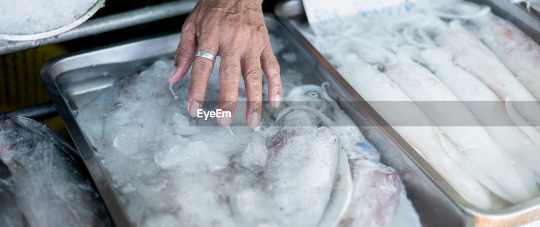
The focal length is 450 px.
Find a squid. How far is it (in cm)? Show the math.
Position in the image: (414, 128)
Edge pixels: (350, 63), (491, 207)
Apparent size = sqrt((491 - 350)^2 + (207 - 63)^2) = 202 px
Actual size: about 21.0 cm
Depth = focal length * actual size / apparent size = 450 * 21.0 / 202 = 46.8 cm
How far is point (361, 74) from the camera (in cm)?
53.0
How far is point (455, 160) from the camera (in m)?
0.440
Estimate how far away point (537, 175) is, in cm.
43.6
